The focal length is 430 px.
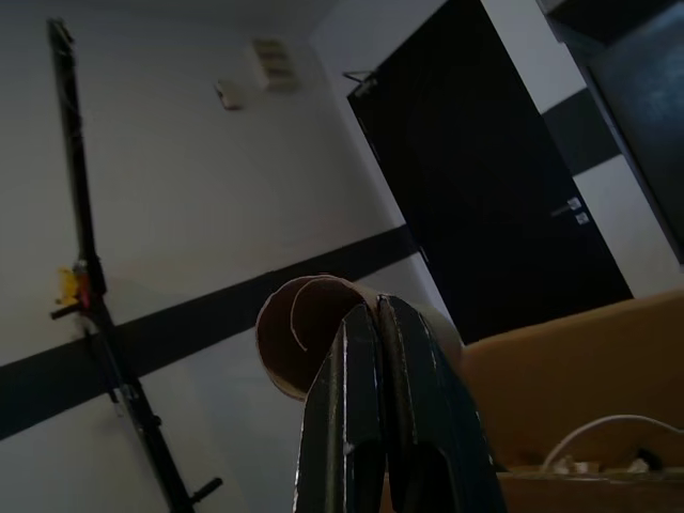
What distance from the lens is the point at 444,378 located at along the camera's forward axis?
0.074 m

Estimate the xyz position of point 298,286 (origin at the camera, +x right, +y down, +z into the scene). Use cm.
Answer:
(-1.2, 1.0, 11.9)

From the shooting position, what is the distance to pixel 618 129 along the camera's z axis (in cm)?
108.9

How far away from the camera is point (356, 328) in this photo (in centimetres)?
9.0

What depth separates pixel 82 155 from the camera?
0.997 metres

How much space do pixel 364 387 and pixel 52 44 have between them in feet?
3.687

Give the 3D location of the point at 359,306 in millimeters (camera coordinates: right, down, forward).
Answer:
(4, 13, 102)

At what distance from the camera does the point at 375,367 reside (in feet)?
0.259

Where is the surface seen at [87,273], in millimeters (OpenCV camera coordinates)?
(-636, 54, 1078)

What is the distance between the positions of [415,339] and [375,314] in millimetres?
18

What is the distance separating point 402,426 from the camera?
68mm

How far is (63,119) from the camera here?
0.957 meters

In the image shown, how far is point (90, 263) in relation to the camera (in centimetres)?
107.9

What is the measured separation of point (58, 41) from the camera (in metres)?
0.903
